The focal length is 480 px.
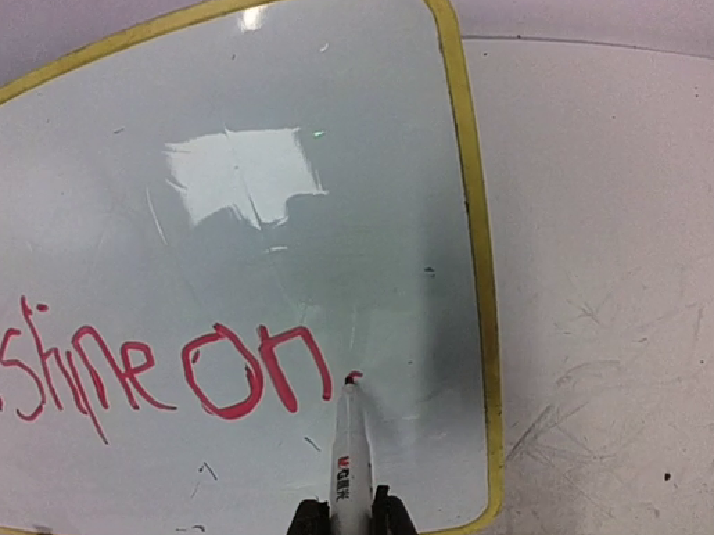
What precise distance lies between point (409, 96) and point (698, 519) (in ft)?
0.778

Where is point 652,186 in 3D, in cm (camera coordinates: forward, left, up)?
(29.3, -21.0, 5.9)

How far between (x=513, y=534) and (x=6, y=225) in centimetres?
25.0

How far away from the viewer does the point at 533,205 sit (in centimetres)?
30.0

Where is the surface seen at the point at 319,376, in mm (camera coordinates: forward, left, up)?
(150, 12, -35)

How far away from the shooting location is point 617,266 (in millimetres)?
264

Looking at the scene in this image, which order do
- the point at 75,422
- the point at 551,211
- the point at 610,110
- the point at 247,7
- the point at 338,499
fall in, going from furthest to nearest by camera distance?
the point at 610,110 → the point at 551,211 → the point at 75,422 → the point at 247,7 → the point at 338,499

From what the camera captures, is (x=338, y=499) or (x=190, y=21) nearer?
(x=338, y=499)

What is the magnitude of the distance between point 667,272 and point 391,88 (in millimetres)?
232

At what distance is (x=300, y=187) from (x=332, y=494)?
80 millimetres

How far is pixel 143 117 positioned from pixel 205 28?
31 mm

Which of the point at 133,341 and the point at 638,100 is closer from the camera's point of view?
the point at 133,341

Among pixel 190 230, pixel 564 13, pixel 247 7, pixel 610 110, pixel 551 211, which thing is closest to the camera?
pixel 247 7

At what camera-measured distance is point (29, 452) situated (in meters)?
0.173

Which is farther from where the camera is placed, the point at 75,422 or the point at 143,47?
the point at 75,422

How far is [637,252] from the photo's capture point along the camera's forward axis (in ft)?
0.874

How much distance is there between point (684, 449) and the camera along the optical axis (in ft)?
0.642

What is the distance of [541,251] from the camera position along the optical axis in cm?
27.9

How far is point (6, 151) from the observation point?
5.09 inches

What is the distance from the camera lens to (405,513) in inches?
3.24

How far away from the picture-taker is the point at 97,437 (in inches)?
6.50

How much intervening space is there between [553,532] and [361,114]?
0.201 m

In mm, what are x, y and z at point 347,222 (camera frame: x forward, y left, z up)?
(133, 3, 13)
